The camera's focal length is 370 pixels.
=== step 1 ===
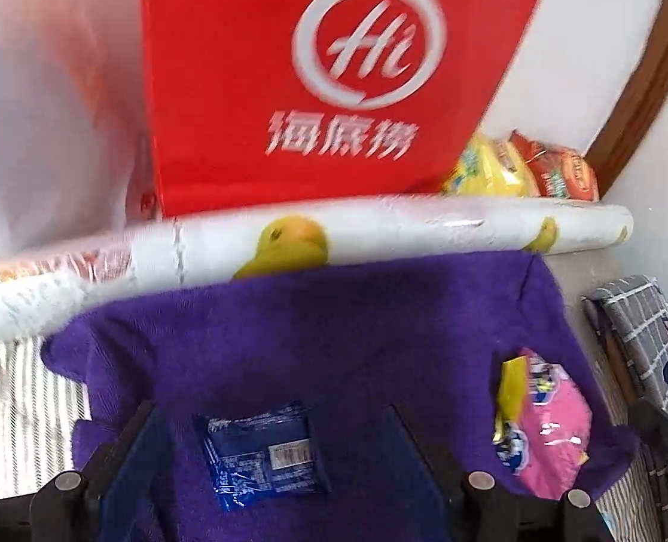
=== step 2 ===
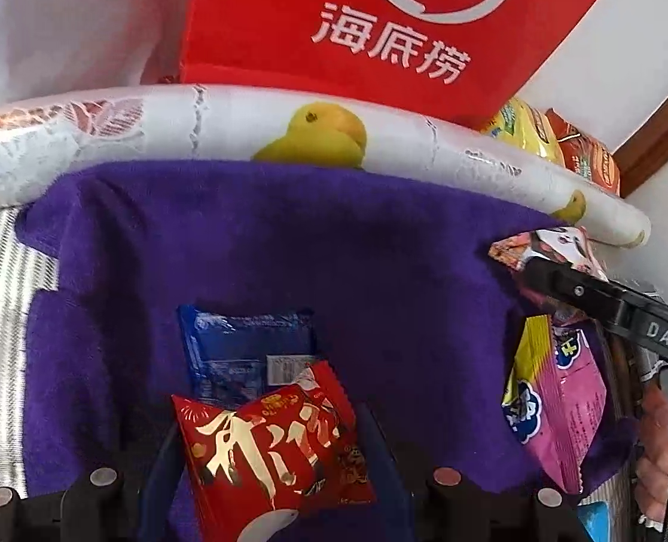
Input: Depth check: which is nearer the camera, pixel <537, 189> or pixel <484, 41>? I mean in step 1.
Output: It looks like pixel <484, 41> is nearer.
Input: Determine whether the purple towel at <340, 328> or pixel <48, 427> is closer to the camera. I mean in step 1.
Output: Pixel <48, 427> is closest.
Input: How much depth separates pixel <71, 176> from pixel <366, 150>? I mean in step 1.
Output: 7.4 centimetres more distance.
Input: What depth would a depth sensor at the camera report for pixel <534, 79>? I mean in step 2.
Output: It's 34.9 centimetres away.
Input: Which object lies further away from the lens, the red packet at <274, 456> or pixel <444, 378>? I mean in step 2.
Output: Pixel <444, 378> is the more distant one.
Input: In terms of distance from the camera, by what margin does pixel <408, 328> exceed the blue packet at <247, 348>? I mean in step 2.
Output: 5.9 centimetres more distance.
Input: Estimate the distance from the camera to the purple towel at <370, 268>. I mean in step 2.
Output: 20.1 centimetres or so.
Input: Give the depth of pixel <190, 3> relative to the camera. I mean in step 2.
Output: 13.3 centimetres.
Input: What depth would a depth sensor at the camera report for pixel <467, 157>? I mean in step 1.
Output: 32.9 centimetres, roughly.
